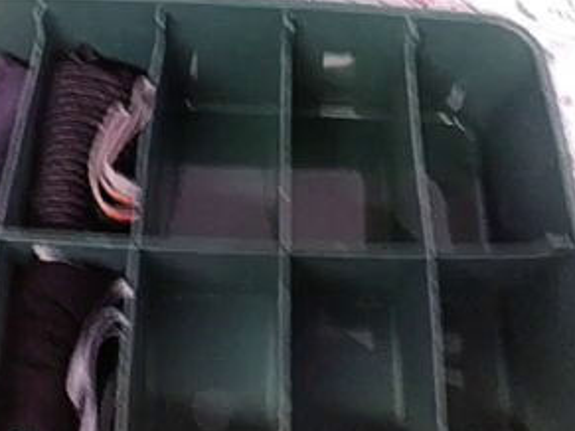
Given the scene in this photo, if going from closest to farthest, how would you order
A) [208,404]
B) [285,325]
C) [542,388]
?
[285,325] < [542,388] < [208,404]

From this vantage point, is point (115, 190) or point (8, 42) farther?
point (8, 42)

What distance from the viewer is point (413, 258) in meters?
0.27

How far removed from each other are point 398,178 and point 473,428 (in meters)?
0.13

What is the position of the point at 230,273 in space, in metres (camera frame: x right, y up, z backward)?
(-0.024, -0.025, -0.286)

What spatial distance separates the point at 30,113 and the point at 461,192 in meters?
0.22

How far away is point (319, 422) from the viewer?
0.30 m

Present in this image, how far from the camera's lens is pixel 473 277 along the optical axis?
29.3 cm

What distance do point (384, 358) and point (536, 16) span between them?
0.26 m

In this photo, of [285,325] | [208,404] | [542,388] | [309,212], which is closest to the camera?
[285,325]

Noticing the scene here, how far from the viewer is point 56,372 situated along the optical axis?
0.25 m

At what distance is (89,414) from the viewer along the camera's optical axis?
0.24 metres

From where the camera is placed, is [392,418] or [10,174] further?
[392,418]

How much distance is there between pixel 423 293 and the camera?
269mm

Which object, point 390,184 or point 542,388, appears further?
point 390,184

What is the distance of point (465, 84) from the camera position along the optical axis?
344mm

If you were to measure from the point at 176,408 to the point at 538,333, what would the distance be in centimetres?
16.7

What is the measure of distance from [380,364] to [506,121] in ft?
0.45

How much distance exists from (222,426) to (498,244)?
0.535 feet

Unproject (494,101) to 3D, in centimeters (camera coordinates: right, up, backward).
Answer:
(11.0, 5.9, -34.1)

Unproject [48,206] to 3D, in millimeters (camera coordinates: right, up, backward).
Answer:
(-104, 2, -282)

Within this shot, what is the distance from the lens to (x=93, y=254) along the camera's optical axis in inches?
10.49

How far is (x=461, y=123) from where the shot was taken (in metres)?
0.37
